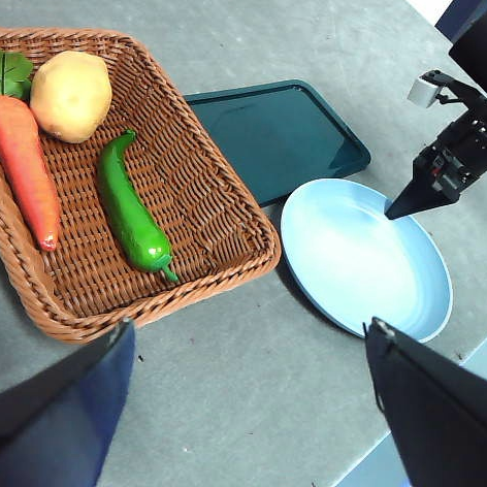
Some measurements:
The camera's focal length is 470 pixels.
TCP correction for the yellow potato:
Left: 5.8 inches, then up: 2.1 inches.
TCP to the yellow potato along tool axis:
11.3 inches.
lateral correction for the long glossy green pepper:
Left: 3.2 inches.
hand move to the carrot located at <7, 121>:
Left: 7.4 inches, then up: 1.2 inches, then forward: 10.1 inches.
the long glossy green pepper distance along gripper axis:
8.5 inches.
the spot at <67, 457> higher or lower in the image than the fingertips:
Lower.
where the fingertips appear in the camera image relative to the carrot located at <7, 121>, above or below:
Below.
